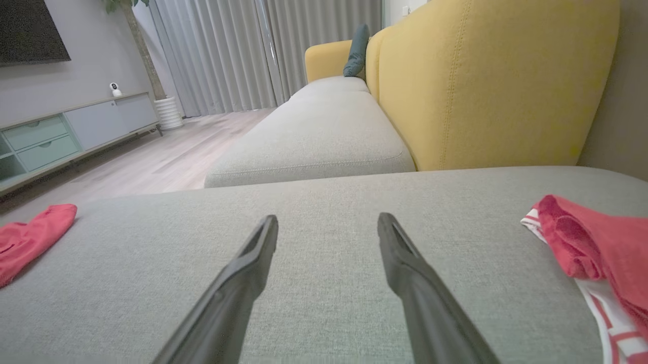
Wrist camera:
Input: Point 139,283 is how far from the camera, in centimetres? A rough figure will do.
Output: Point 139,283 sits about 25 centimetres away.
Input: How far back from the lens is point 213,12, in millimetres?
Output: Somewhere near 3125 millimetres.
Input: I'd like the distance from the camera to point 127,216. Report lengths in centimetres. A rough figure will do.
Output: Close to 40 centimetres.
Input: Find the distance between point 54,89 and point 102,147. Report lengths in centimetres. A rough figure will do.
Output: My estimate is 61 centimetres.
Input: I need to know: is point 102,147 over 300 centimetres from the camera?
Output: No.
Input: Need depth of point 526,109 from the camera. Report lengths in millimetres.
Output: Roughly 441 millimetres from the viewpoint.
